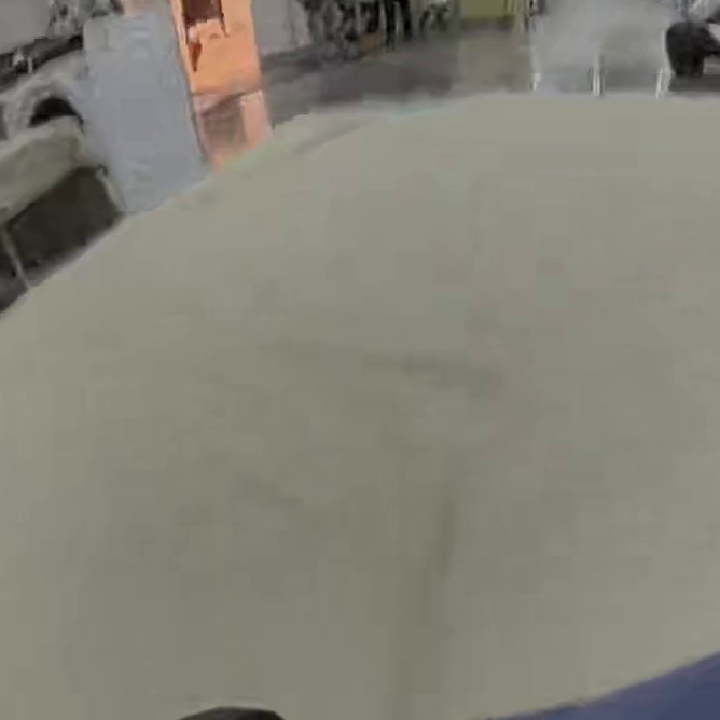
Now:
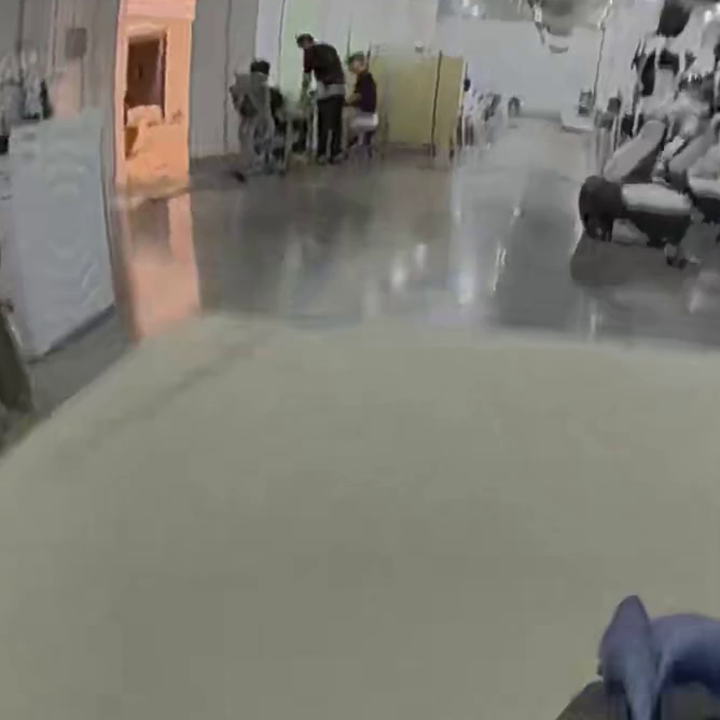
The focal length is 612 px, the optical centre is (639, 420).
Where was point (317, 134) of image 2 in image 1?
[386, 15]
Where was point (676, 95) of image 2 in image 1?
out of view
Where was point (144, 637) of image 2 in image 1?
[273, 287]
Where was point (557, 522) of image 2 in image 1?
[707, 187]
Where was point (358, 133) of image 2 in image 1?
[429, 10]
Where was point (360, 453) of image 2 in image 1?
[495, 158]
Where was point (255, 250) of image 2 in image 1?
hidden
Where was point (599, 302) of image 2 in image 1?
hidden
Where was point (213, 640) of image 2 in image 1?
[352, 275]
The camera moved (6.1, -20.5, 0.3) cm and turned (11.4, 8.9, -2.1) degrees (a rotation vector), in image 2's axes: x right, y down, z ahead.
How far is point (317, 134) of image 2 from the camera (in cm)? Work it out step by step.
In image 1: (386, 15)
Lens distortion: too large to triangulate
Estimated depth ≈ 531.8 cm
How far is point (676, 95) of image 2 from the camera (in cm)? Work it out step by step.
In image 1: out of view, so can't triangulate
Estimated depth ≈ 337.4 cm
